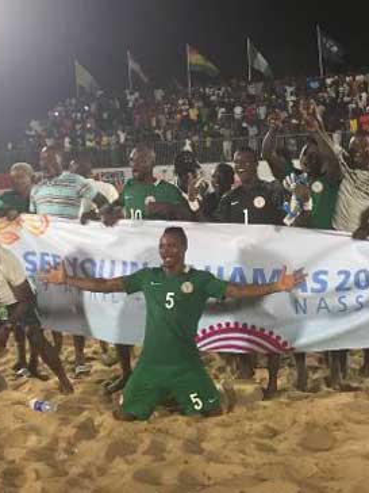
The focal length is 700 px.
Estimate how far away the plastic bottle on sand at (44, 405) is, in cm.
499.2
